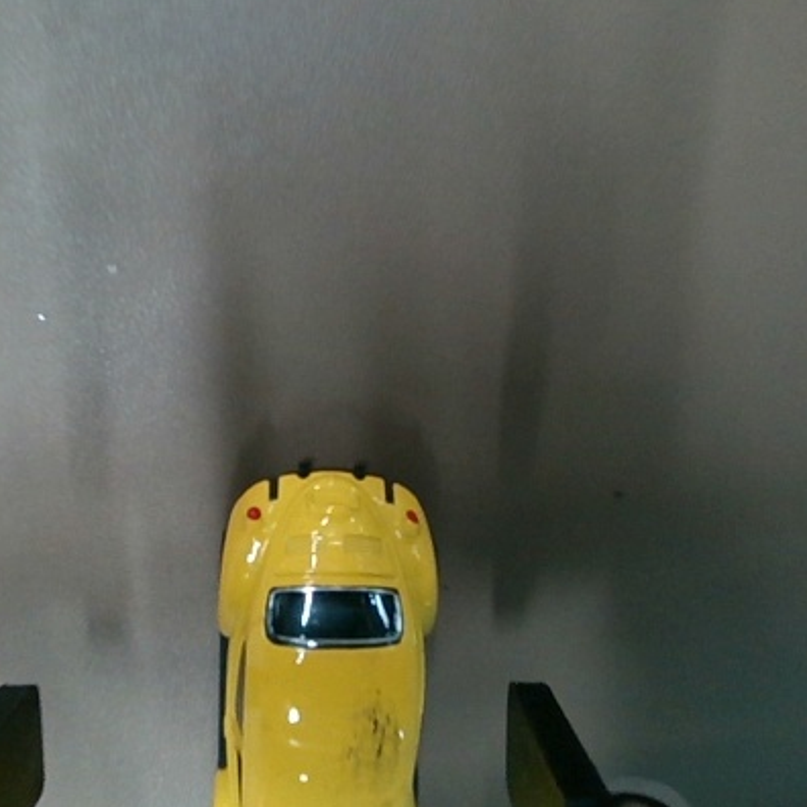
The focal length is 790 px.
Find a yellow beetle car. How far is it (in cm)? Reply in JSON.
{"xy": [327, 614], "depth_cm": 13.5}
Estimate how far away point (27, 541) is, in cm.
16.9
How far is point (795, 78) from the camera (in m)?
0.158
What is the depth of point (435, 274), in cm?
16.2
